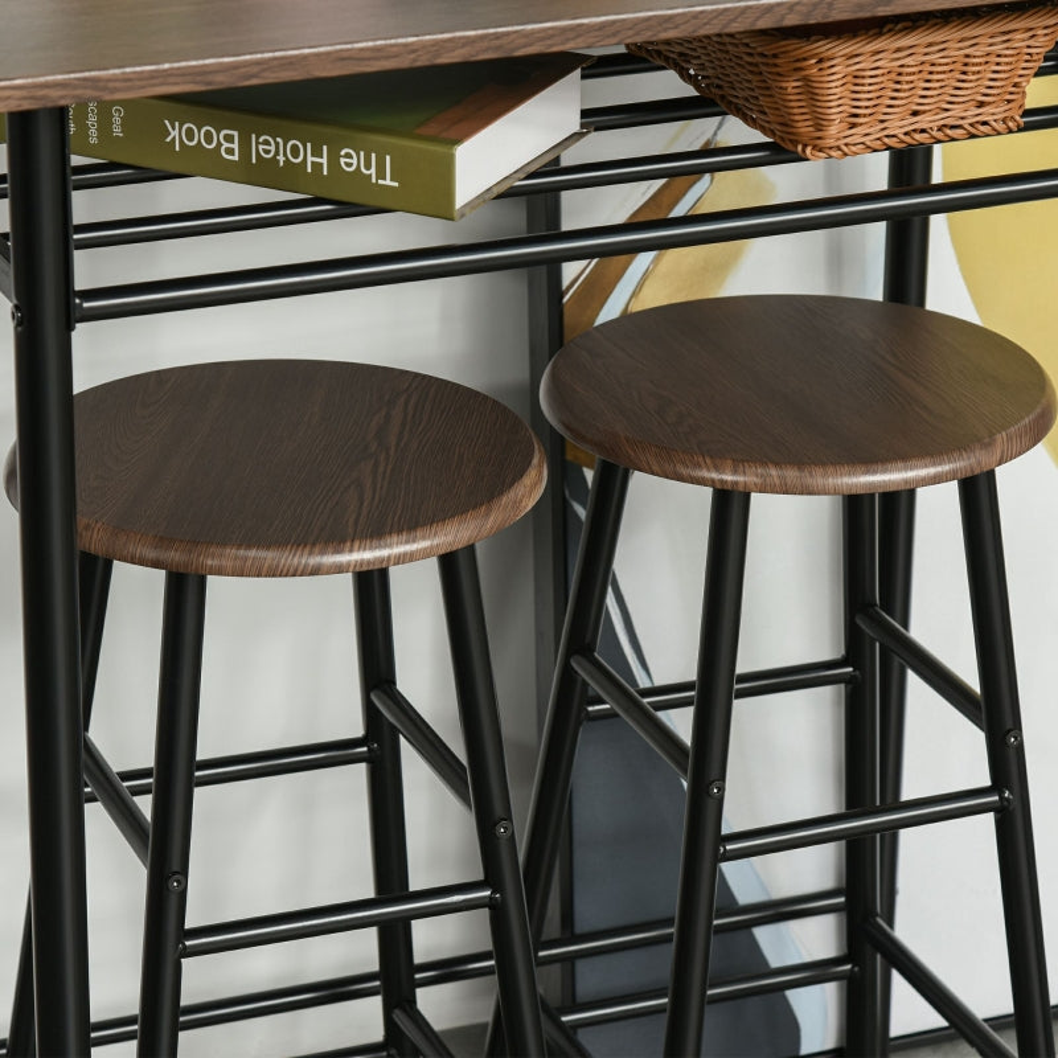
How far does the camera sit from the table leg at (46, 578)?
[A] 0.64 metres [B] 0.43 metres [C] 1.44 metres [D] 0.96 metres
Answer: [C]
